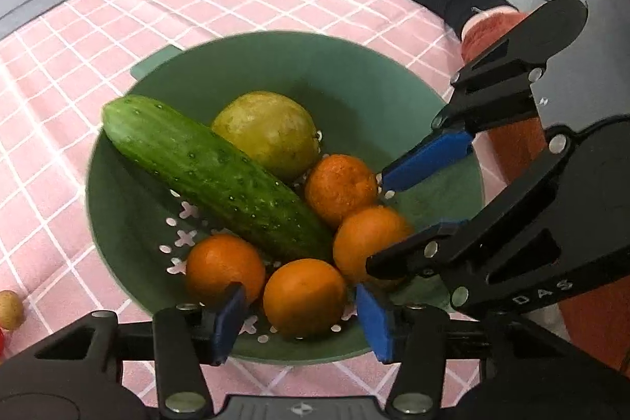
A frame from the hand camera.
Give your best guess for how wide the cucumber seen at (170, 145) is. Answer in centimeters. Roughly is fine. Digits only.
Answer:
3
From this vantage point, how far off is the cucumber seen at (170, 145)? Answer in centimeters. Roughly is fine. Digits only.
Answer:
17
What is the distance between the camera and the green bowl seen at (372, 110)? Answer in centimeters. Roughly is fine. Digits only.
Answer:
24
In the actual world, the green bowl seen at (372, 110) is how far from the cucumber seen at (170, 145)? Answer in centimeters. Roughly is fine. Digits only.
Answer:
13
